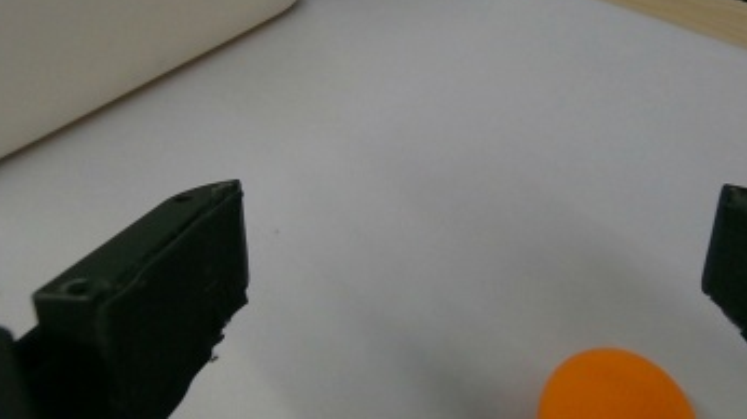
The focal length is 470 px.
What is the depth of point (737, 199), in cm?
7.9
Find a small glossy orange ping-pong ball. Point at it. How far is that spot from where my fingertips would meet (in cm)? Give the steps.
Where the fingertips would meet: pixel (463, 186), depth ~ 11.2 cm
Small glossy orange ping-pong ball: pixel (607, 385), depth ~ 11.7 cm
Ahead = object depth - fingertip depth = 11.7 - 11.2 = 0.5 cm
Right of the fingertips ~ 3.6 cm
Down from the fingertips ~ 5.0 cm
Straight-line distance = sqrt(ahead**2 + right**2 + down**2) = sqrt(0.5**2 + 3.6**2 + 5.0**2) = 6.2 cm
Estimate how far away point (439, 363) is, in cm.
15.4
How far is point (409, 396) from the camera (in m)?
0.15
